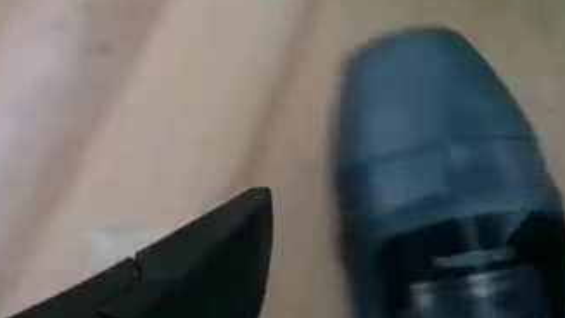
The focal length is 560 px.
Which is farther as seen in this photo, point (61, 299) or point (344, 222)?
point (344, 222)

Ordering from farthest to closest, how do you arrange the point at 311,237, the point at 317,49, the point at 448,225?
the point at 317,49 > the point at 311,237 > the point at 448,225

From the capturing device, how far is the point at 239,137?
158 millimetres

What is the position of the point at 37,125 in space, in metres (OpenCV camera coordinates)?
(-0.066, -0.010, 0.169)

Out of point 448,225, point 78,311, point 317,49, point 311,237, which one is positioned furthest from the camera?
point 317,49

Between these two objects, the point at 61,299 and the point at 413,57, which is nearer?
the point at 61,299

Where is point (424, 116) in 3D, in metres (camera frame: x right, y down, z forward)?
(0.028, -0.008, 0.109)

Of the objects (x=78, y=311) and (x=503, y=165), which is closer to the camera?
(x=78, y=311)

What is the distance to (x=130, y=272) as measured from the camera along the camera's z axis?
0.253ft

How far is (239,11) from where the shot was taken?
179mm

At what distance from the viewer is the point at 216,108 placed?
0.536 feet

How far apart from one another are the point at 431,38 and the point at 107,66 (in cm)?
9.9

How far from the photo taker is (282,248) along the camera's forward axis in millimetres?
143

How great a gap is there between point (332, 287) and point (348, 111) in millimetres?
44

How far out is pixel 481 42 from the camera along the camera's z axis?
6.36 inches

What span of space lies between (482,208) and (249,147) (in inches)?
2.88

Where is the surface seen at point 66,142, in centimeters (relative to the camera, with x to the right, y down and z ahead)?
(-5.7, -0.5, 16.5)

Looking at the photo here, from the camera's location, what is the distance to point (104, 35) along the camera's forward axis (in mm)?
181

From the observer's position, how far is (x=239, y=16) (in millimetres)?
177

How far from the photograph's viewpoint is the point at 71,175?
0.524 feet

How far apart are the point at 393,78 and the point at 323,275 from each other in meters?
0.05

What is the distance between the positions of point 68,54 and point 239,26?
0.167 ft

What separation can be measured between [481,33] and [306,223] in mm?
77
